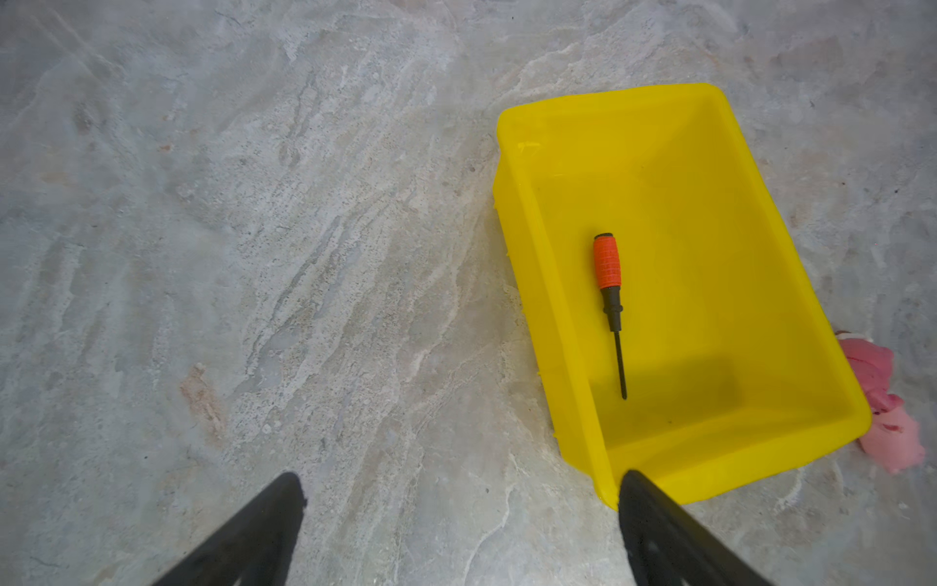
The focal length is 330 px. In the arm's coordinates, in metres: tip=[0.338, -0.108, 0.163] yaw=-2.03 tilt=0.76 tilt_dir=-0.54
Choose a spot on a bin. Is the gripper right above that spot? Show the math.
Bin: at (542, 283)
Spot straight below the gripper: (443, 436)
Error right in the image ~ 0.057 m
Error up in the image ~ 0.086 m
Image right, in the arm's axes = (cos(yaw), sin(yaw)) = (cos(-2.03), sin(-2.03)) = (-0.443, -0.896)
Image up, in the arm's axes = (-sin(yaw), cos(yaw)) = (0.896, -0.443)
Move = error right * image right + error up * image up = 0.057 * (-0.443, -0.896) + 0.086 * (0.896, -0.443) = (0.052, -0.089) m
Goal = tip + move = (0.338, -0.108) + (0.052, -0.089) = (0.390, -0.197) m
Distance to move = sqrt(0.052**2 + (-0.089)**2) = 0.103 m
Lined up (within 0.02 m)? 0.103 >= 0.02, so no
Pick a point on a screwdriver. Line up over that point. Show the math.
Screwdriver: at (610, 304)
Spot straight below the gripper: (443, 436)
Error right in the image ~ 0.131 m
Error up in the image ~ 0.092 m
Image right, in the arm's axes = (cos(yaw), sin(yaw)) = (cos(-2.03), sin(-2.03)) = (-0.443, -0.896)
Image up, in the arm's axes = (-sin(yaw), cos(yaw)) = (0.896, -0.443)
Move = error right * image right + error up * image up = 0.131 * (-0.443, -0.896) + 0.092 * (0.896, -0.443) = (0.024, -0.158) m
Goal = tip + move = (0.338, -0.108) + (0.024, -0.158) = (0.362, -0.266) m
Distance to move = sqrt(0.024**2 + (-0.158)**2) = 0.160 m
Lined up before moving (within 0.02 m)? 0.160 >= 0.02, so no
